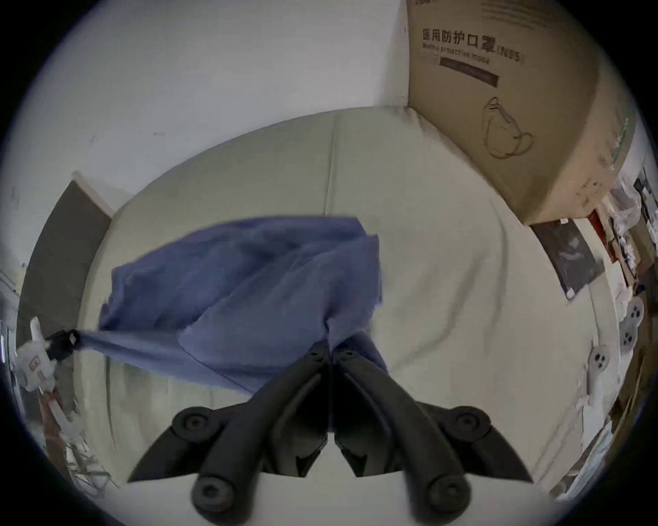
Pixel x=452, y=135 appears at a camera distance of 37.1 cm.
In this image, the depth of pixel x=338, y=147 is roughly 38.3 cm.
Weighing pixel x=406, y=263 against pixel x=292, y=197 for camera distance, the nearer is pixel x=406, y=263.
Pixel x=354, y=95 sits 49.8 cm from the camera.
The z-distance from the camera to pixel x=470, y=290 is 20.3 cm.
